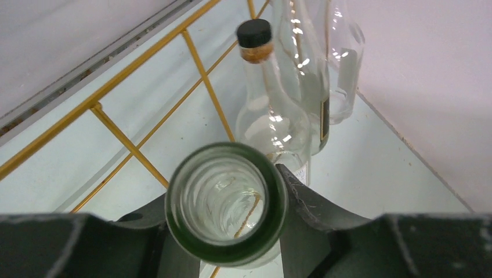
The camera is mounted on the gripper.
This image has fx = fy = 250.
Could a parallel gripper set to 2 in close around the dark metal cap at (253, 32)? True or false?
true

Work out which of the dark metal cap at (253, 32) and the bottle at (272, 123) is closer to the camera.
dark metal cap

